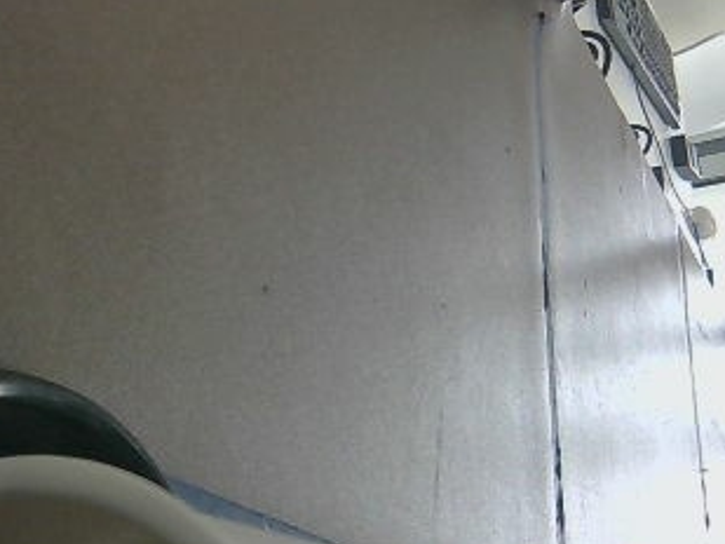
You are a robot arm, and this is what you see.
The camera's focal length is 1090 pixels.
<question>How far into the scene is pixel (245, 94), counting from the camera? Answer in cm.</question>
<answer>30.3 centimeters</answer>
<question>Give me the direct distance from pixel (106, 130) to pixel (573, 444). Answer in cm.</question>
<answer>36.3 centimeters</answer>
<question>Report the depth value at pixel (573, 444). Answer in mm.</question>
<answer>545 millimeters</answer>
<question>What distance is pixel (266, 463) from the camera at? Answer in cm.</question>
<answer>28.3 centimeters</answer>
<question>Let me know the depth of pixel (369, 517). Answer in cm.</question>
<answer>33.2 centimeters</answer>
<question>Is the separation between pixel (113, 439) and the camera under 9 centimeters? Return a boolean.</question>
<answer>False</answer>
